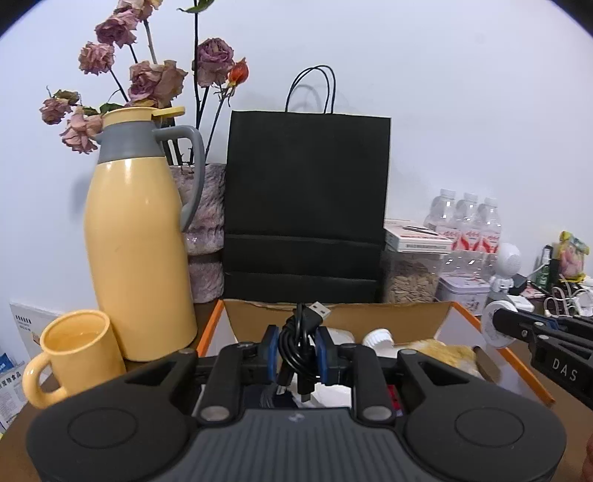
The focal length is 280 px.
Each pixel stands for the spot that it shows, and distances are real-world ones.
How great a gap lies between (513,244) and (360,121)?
1.685ft

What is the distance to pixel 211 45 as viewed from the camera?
0.862ft

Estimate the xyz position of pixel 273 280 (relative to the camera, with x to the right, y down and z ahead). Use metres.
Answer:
(-0.039, 0.021, 0.449)

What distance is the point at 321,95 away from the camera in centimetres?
44.8

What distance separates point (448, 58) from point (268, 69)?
0.39 metres

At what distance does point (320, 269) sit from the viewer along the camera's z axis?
17.50 inches

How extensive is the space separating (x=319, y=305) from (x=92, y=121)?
0.41 meters

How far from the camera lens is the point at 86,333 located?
0.26m

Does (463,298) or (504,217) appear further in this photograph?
(504,217)

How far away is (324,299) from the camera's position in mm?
456

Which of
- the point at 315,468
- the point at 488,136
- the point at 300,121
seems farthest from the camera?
the point at 488,136

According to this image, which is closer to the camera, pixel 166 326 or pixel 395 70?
pixel 166 326

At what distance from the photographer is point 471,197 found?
1.563 ft

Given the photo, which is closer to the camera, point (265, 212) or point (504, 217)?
point (265, 212)

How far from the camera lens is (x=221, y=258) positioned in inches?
18.05

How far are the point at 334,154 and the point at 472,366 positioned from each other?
337 millimetres

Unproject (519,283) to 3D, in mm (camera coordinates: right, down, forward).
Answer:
(552, 40, 521)

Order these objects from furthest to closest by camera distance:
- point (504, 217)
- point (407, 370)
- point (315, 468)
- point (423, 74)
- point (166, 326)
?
1. point (504, 217)
2. point (423, 74)
3. point (166, 326)
4. point (407, 370)
5. point (315, 468)

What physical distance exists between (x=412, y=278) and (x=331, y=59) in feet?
1.44

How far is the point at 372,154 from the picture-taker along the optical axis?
1.238 ft

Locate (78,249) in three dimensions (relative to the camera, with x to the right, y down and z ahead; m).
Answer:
(-0.564, -0.047, 0.544)

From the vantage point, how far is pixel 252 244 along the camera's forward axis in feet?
1.42

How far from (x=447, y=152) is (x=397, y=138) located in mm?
119
